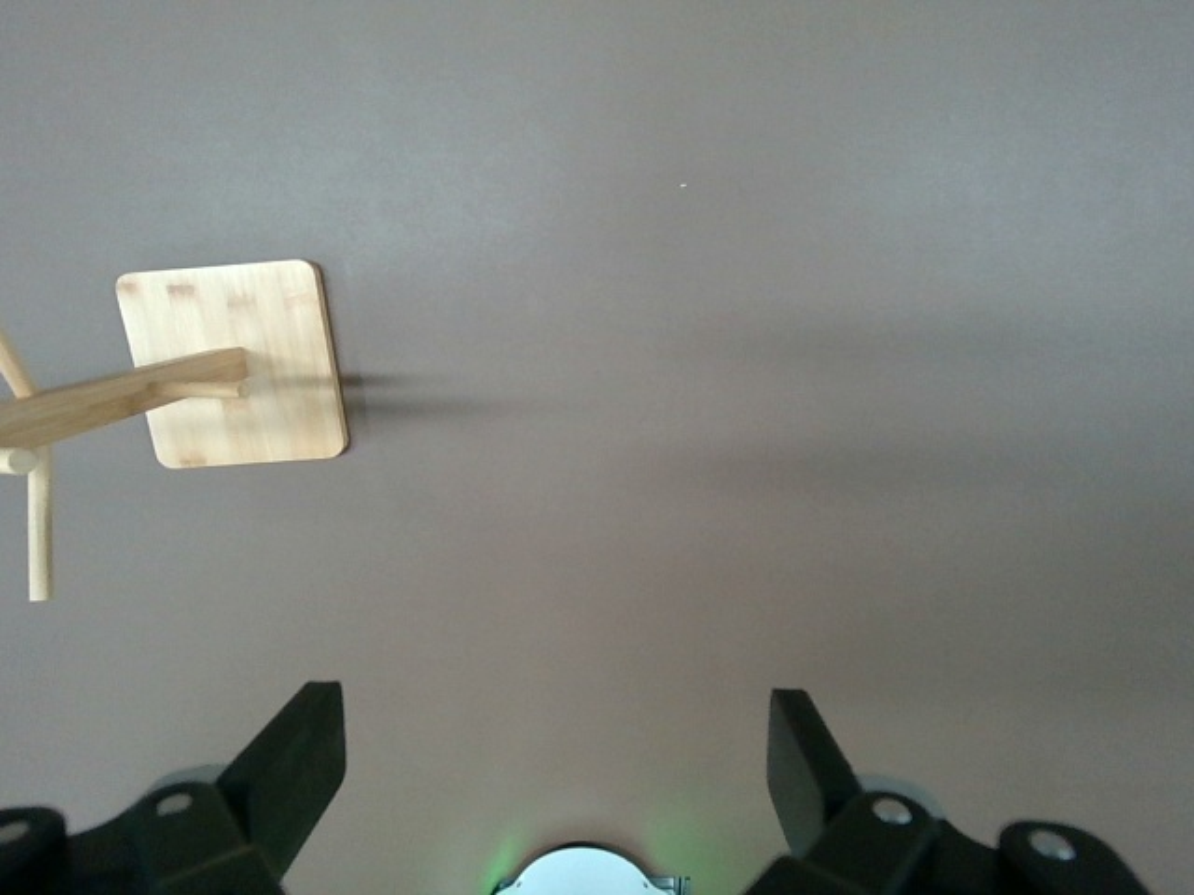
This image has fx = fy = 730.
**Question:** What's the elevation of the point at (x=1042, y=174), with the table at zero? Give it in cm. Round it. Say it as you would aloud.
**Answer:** zero centimetres

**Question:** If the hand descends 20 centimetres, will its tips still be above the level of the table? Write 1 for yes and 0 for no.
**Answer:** 1

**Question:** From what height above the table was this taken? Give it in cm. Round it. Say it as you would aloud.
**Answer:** fifty-nine centimetres

